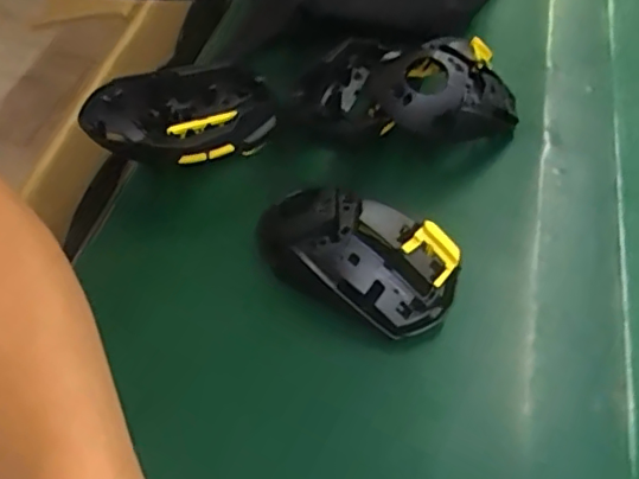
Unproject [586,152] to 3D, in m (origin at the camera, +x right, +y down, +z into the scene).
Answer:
(0.180, -0.059, 0.448)

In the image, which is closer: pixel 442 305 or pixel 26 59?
pixel 442 305

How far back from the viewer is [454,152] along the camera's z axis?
45.3 centimetres

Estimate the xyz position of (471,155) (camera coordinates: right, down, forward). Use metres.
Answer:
(0.103, -0.056, 0.455)

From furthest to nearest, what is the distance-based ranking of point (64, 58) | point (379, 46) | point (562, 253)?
point (64, 58), point (379, 46), point (562, 253)

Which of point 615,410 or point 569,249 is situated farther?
point 569,249

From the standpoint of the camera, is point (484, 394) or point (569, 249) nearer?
point (484, 394)

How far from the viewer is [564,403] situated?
1.094ft

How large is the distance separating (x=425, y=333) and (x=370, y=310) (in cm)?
3.3

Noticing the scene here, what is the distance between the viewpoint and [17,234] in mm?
309

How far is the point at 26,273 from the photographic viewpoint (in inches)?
11.73

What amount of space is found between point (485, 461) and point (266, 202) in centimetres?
20.0

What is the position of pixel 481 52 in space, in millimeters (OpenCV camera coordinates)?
(109, -124, 449)

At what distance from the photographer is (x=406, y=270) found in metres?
0.35

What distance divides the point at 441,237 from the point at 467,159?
4.49 inches

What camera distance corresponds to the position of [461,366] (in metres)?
0.35

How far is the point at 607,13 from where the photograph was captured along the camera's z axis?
575mm

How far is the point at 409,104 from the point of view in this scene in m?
0.40

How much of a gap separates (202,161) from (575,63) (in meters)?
0.30

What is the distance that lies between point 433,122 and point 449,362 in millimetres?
147

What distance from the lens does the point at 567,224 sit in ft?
1.34

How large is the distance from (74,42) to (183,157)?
123.9cm

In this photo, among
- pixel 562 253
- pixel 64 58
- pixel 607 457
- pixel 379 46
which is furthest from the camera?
pixel 64 58
